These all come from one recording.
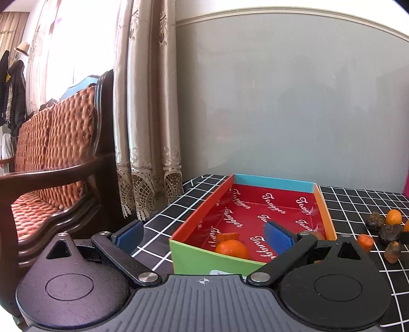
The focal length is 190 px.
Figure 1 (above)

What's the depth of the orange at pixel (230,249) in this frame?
7.7 inches
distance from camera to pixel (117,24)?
18.1 inches
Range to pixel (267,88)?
19.6 inches
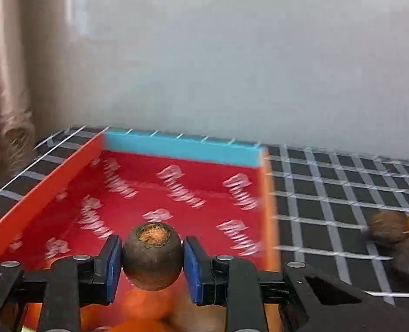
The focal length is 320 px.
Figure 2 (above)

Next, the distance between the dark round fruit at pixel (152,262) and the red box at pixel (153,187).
8.8 inches
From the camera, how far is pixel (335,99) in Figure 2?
19.3 inches
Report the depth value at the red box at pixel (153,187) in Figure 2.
13.6 inches
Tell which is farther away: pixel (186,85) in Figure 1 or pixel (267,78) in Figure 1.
Pixel (186,85) in Figure 1
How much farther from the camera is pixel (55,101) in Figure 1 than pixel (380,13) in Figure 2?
15.7 inches
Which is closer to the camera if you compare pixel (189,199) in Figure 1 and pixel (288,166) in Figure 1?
Pixel (189,199) in Figure 1
